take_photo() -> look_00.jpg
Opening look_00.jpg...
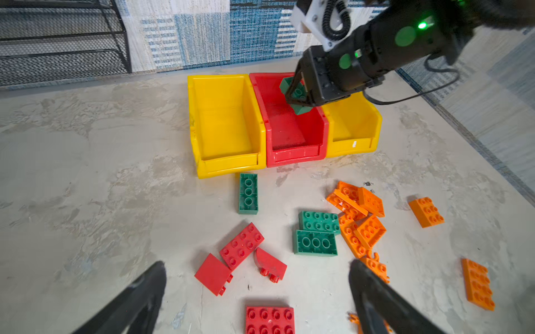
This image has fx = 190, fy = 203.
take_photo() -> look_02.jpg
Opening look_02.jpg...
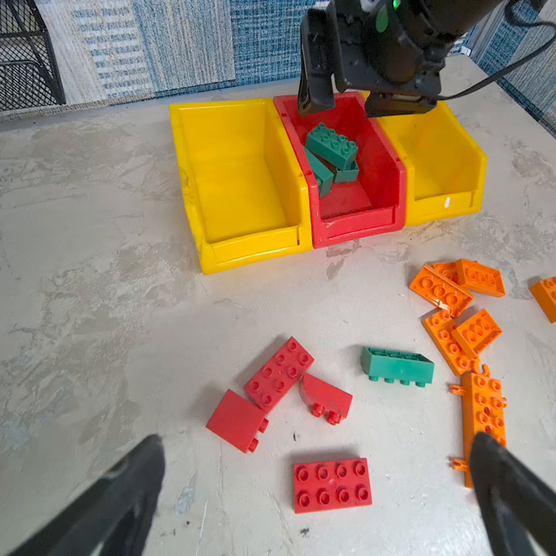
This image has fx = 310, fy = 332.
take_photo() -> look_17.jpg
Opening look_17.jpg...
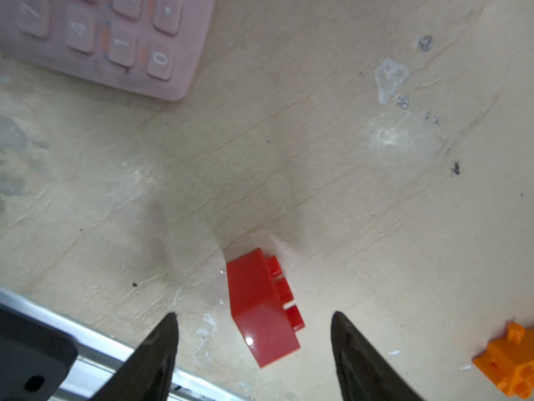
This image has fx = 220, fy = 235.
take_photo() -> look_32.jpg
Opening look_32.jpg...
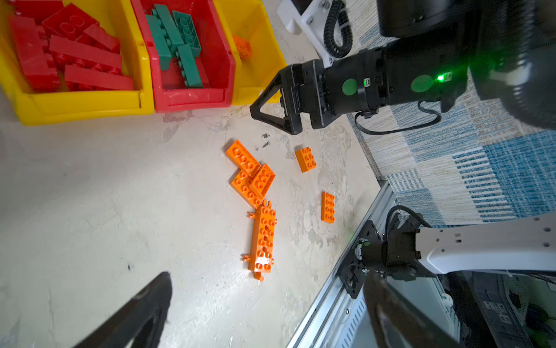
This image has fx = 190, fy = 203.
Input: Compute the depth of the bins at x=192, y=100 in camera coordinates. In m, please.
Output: 0.293
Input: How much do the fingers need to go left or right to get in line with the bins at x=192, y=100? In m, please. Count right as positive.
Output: -0.107
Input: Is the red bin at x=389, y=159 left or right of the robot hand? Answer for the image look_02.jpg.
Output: right
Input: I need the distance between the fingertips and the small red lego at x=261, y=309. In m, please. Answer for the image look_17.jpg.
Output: 0.013
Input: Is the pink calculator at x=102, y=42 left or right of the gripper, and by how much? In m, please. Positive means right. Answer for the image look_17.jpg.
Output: -0.045
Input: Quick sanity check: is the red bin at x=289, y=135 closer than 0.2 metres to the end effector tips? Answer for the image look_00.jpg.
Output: no
